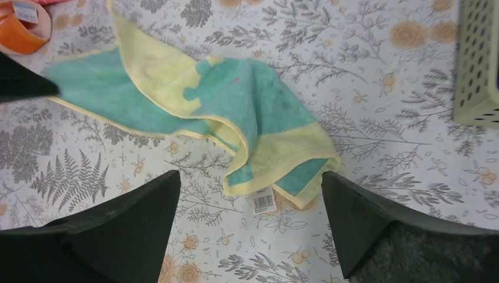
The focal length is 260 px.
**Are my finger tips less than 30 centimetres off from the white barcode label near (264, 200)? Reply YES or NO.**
YES

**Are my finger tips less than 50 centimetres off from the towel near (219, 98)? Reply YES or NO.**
YES

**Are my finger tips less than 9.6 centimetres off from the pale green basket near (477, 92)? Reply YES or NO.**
NO

